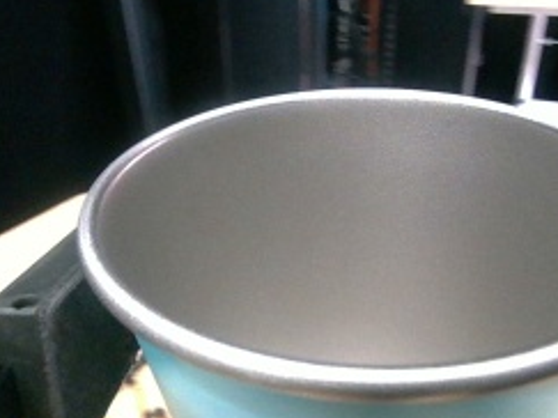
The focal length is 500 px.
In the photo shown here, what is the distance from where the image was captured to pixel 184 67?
1501 mm

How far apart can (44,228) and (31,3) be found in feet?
3.059

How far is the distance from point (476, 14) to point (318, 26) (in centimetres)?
44.7

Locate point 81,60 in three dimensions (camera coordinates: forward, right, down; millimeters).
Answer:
(1395, -542, -408)

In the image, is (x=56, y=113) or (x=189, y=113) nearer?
(x=56, y=113)

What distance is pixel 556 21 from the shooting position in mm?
1587

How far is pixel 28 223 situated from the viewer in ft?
1.845

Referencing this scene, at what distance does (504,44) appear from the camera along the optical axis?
1.640 meters

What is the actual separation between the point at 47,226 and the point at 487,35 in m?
1.576

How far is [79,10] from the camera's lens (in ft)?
4.450

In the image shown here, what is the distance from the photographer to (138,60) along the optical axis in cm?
140.9

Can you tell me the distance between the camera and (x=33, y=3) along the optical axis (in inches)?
49.00

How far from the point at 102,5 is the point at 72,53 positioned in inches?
6.20

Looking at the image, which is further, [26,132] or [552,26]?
[552,26]

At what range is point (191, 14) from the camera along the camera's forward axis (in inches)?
55.67

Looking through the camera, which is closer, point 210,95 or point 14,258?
point 14,258

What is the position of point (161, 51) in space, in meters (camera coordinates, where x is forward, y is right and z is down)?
(1.472, -0.340, -0.459)

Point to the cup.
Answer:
[380, 292]
